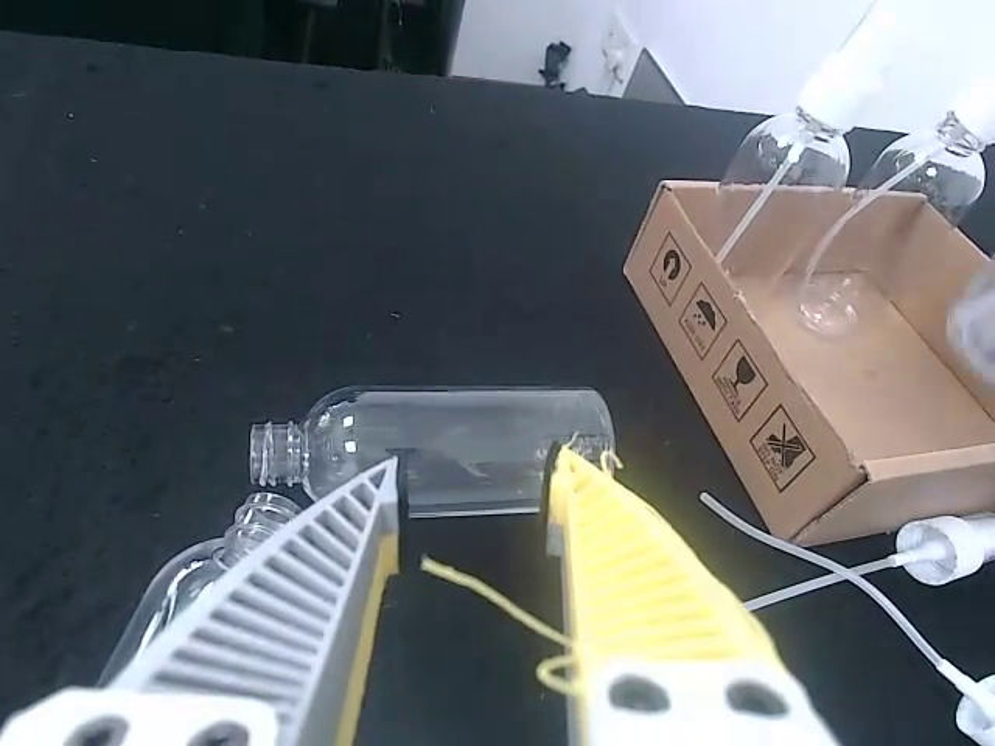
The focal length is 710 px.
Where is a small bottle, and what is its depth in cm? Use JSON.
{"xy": [796, 148], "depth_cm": 28.3}
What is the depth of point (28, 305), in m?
0.26
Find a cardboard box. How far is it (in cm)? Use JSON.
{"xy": [862, 434], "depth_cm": 31.5}
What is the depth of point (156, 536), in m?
0.21
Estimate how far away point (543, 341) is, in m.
0.31
